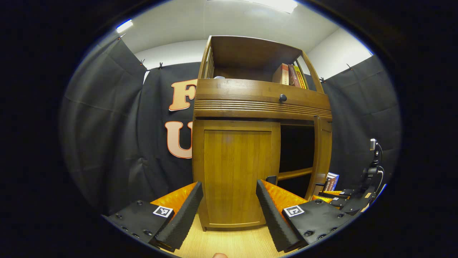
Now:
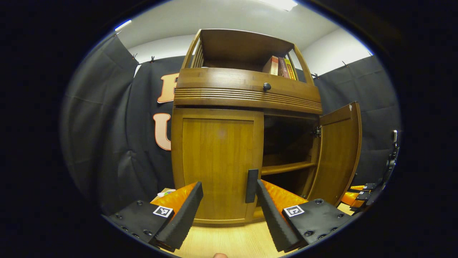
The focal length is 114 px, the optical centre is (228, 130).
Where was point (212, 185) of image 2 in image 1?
[231, 192]
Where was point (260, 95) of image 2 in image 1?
[276, 107]
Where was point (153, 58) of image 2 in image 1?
[161, 64]
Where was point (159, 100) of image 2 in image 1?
[170, 108]
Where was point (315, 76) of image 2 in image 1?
[322, 80]
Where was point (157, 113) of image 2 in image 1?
[169, 121]
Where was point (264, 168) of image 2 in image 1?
[280, 175]
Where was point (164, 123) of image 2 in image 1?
[176, 131]
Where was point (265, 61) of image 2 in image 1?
[274, 68]
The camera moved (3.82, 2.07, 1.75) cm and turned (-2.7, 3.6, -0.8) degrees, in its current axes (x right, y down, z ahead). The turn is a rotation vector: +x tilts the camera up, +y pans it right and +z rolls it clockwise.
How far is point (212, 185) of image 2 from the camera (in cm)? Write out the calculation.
In image 1: (231, 192)
Lens distortion: too large to triangulate
Depth ≈ 31.8 cm
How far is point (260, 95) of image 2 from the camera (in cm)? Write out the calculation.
In image 1: (276, 107)
Lens distortion: too large to triangulate
Depth ≈ 32.8 cm
